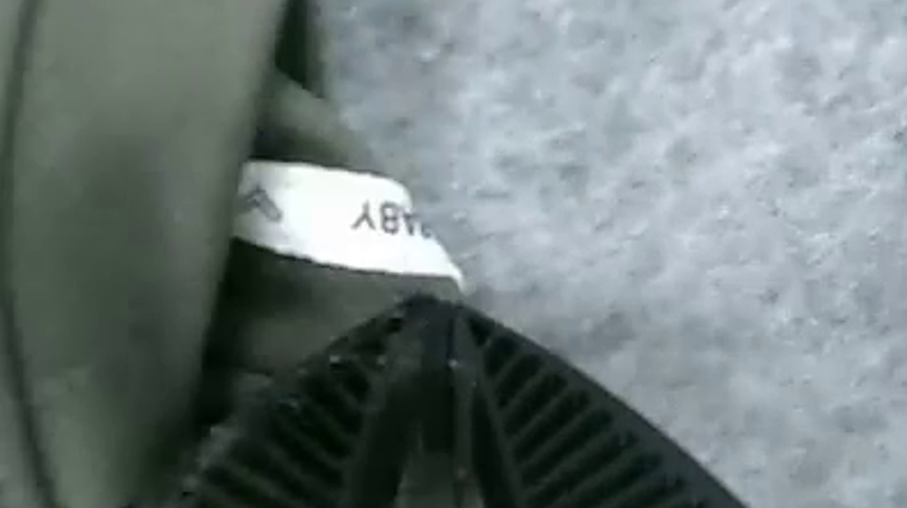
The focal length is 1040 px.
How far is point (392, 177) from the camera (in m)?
0.12
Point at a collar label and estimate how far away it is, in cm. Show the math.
Location: (335, 216)
Endpoints: (345, 267), (363, 173)
Size in pixels = sqrt((363 - 345)**2 + (267 - 173)**2) = 96 px
Actual size ~ 1.1 cm
Distance = focal length * actual size / size in pixels = 1040 * 1.1 / 96 = 11.9 cm
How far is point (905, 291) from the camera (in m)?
0.13
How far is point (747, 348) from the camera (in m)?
0.13
